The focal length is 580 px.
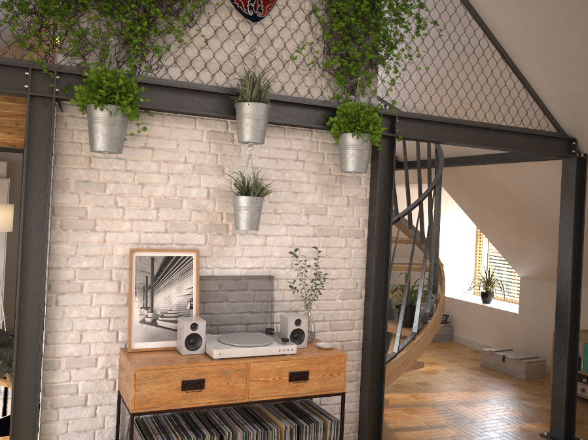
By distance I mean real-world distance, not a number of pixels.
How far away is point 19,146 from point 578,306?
244 inches

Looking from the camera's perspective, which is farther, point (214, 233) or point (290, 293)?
point (290, 293)

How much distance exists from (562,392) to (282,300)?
266cm

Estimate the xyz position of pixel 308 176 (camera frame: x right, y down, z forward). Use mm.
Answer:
(98, -292, 3855)

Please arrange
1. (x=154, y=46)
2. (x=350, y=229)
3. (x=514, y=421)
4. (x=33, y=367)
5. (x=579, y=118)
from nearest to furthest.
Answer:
(x=33, y=367)
(x=154, y=46)
(x=350, y=229)
(x=579, y=118)
(x=514, y=421)

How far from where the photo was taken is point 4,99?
11.5ft

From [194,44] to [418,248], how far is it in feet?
20.3

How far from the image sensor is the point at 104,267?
331cm

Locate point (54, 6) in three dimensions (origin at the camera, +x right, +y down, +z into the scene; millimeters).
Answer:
(-1278, -1143, 3035)

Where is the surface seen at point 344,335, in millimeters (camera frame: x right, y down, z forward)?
(343, 791, 4022)

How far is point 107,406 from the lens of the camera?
335 cm

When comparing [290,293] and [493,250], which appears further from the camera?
[493,250]

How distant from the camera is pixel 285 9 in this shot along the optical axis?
12.3ft

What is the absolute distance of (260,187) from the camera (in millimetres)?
3442

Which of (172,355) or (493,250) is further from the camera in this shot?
(493,250)

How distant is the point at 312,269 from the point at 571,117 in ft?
8.14

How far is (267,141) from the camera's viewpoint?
3.72 meters

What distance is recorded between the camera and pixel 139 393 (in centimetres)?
297

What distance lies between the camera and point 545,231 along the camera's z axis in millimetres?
6222

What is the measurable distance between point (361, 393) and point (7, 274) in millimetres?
5290

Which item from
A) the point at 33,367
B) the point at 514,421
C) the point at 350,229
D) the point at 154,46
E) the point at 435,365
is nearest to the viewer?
the point at 33,367

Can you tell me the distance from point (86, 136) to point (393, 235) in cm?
657

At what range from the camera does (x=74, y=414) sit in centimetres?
328
